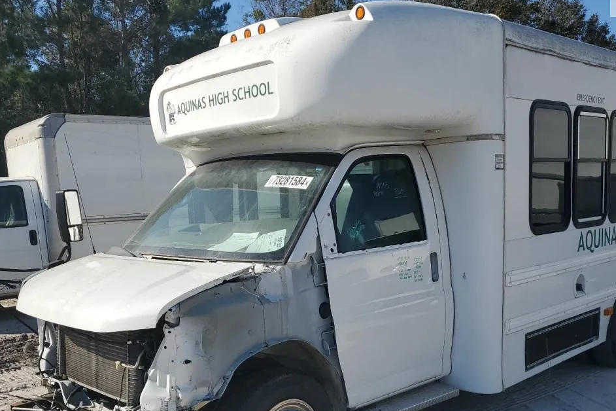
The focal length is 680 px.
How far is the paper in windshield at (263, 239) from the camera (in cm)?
421.5
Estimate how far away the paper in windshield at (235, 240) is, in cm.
435.9
